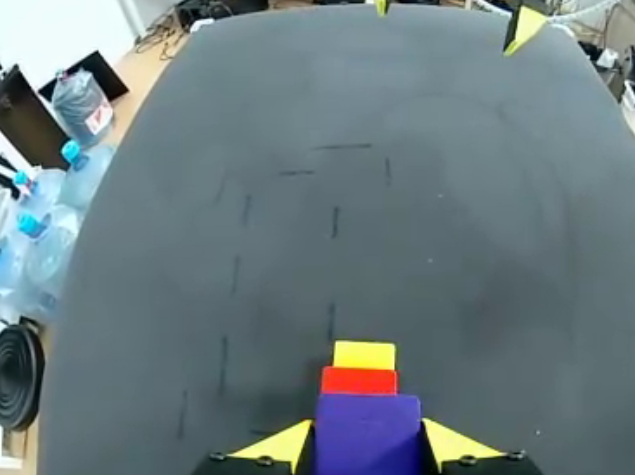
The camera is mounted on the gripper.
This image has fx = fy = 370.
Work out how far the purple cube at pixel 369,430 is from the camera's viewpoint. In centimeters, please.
That's 8.9 centimeters.
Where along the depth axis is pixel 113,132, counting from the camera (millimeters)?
Pixel 113,132 sits about 1712 millimeters away.
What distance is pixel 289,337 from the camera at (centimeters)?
The depth is 27.0 centimeters.
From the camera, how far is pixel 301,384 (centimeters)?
Looks like 25.1 centimeters.
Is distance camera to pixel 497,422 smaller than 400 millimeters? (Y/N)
Y.
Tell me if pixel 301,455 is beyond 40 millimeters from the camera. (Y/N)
Y.
